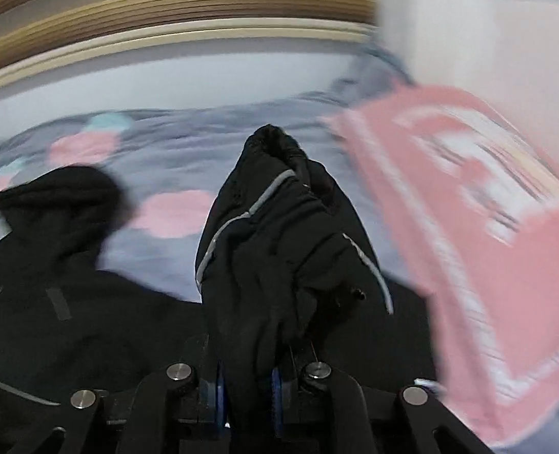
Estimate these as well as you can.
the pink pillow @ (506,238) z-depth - 317 mm
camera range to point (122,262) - 403 mm
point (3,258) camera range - 352 mm
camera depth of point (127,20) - 636 mm
